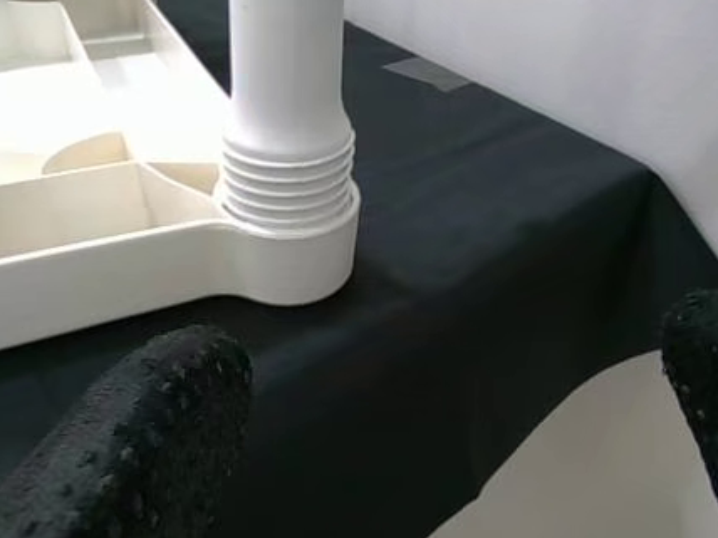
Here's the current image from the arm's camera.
[INFO] the spot at <532, 176> depth estimate (m): 0.36
[INFO] the spot at <527, 193> depth estimate (m): 0.35
[INFO] the spot at <418, 139> depth estimate (m): 0.39
[INFO] the spot at <428, 106> depth estimate (m): 0.43
[INFO] the spot at <651, 126> depth estimate (m): 0.38
